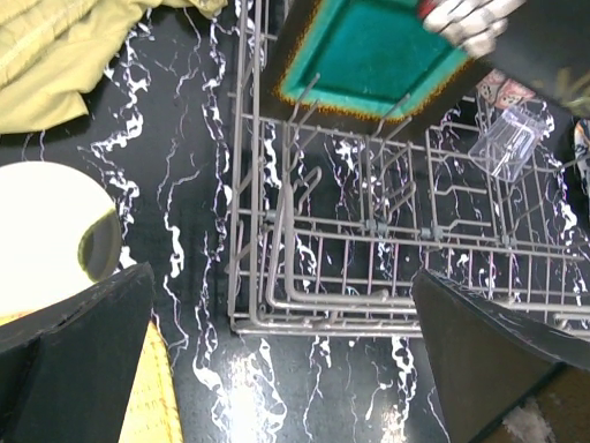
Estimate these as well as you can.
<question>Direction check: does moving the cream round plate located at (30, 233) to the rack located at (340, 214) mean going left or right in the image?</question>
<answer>right</answer>
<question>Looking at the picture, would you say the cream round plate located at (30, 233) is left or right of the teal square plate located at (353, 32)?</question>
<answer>left</answer>
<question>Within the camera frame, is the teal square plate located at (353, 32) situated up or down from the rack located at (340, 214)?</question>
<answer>up</answer>
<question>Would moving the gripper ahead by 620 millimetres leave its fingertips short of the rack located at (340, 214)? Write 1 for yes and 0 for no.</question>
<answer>0</answer>
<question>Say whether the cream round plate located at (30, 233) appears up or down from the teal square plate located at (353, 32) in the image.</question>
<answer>down</answer>
